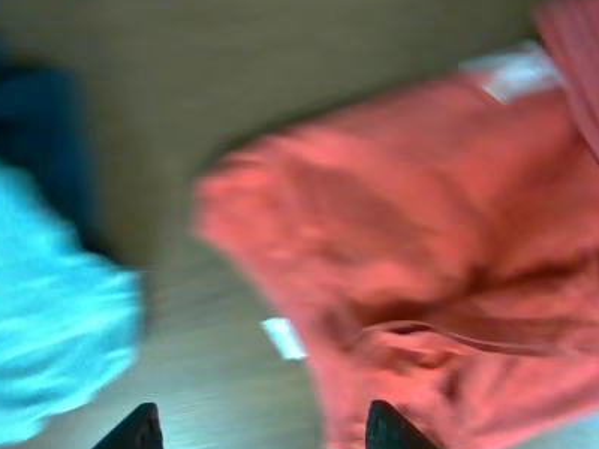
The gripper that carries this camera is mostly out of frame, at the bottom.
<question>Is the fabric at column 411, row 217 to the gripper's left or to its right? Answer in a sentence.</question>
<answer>In this image, the fabric at column 411, row 217 sits on the gripper's right.</answer>
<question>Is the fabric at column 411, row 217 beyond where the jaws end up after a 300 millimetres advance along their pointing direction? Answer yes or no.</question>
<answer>no</answer>
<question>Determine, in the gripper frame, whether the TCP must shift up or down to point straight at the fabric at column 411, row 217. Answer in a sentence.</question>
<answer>In the end effector's frame, pointing straight at the fabric at column 411, row 217 requires the gripper to move down.</answer>
